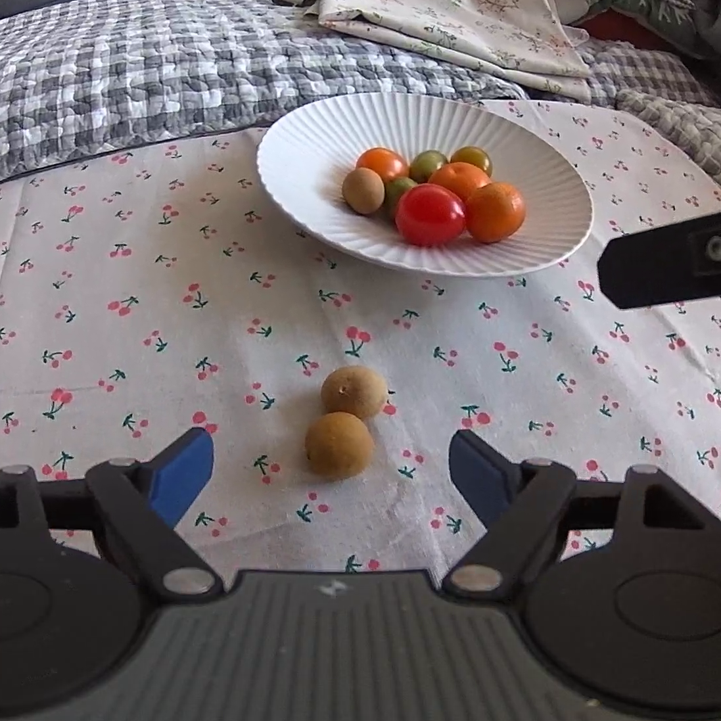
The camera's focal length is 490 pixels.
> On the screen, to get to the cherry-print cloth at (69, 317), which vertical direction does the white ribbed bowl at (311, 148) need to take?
Down
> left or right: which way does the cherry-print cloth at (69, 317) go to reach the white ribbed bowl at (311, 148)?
Right
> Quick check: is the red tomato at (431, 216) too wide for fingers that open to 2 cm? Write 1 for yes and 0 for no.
1
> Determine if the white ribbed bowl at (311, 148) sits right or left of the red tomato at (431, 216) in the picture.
Left
